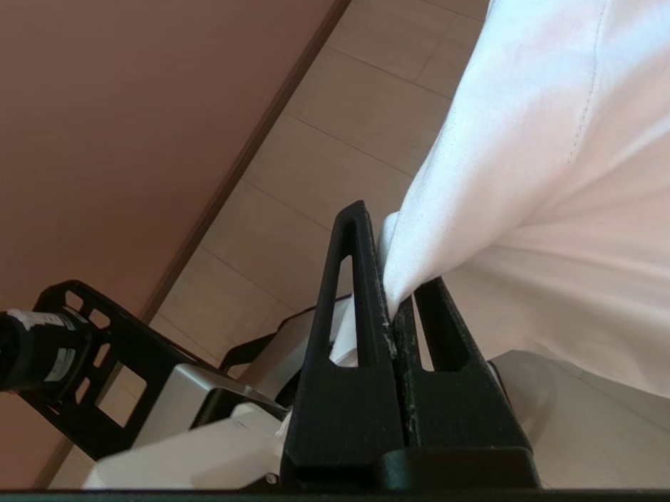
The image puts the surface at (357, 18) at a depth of 115.0 cm.
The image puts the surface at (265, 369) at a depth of 85.3 cm.
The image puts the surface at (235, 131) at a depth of 104.8 cm.
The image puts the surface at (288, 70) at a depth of 108.5 cm.
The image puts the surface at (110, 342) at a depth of 57.7 cm.
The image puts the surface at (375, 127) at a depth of 109.4 cm.
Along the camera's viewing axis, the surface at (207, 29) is 85.1 cm out.
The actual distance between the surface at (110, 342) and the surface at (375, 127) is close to 75.9 cm.
